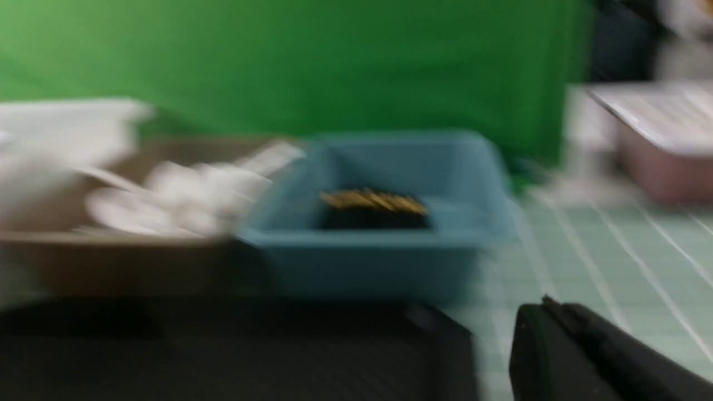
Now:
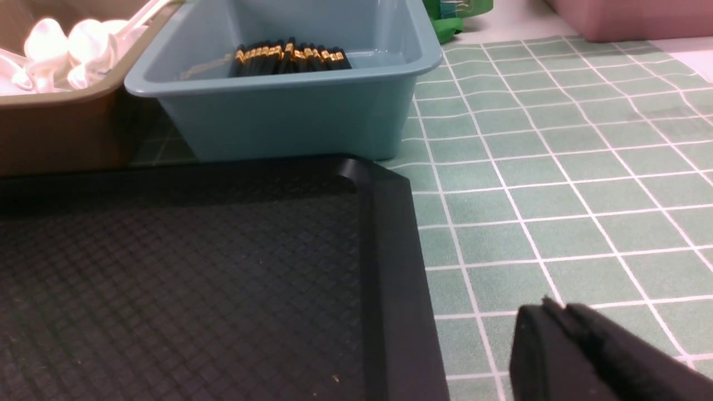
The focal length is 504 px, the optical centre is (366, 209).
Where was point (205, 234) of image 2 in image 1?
[290, 373]
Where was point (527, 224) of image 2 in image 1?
hidden
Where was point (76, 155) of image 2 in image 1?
[188, 286]
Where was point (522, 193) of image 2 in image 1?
hidden
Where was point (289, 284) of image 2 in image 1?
out of view
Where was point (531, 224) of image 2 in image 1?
hidden
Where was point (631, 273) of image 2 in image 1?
out of view
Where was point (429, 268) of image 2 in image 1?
out of view
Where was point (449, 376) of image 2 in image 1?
out of view
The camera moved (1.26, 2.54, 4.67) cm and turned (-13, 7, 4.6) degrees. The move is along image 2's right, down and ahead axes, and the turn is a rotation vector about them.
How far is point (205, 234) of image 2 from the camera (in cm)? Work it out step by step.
Same point in image 1: (290, 373)
Lens distortion: small
Without the rotation = (290, 373) rotated by (13, -7, -4.6) degrees = (239, 263)
Disparity in x = 239 - 205 = 34 px
Pixels from centre = 239 - 366 = -127 px
Depth = (focal length × move right - pixels from centre × move ahead) / disparity = (504 × 1.26 - (-127) × 4.67) / 34 = (635.04 - (-593.09)) / 34 = 1228.13 / 34 = 36.1 cm
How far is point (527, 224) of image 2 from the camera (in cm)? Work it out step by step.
Same point in image 1: hidden, so can't triangulate
Depth ≈ 36.2 cm
